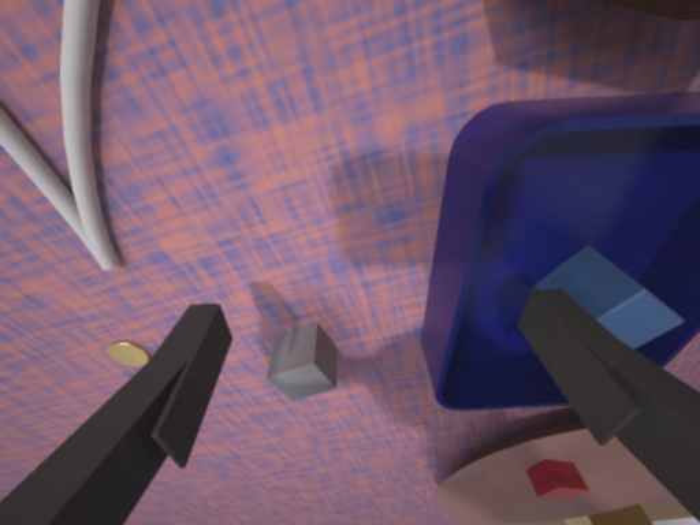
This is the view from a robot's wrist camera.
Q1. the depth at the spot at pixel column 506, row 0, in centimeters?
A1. It's roughly 7.0 cm from the lens.

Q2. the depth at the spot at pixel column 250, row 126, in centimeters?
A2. It's roughly 8.5 cm from the lens.

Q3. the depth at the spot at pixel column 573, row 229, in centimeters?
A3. It's roughly 10.5 cm from the lens.

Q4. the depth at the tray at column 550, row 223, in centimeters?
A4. It's roughly 10.4 cm from the lens.

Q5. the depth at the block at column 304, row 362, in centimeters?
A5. It's roughly 11.9 cm from the lens.

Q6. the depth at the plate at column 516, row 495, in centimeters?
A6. It's roughly 26.5 cm from the lens.

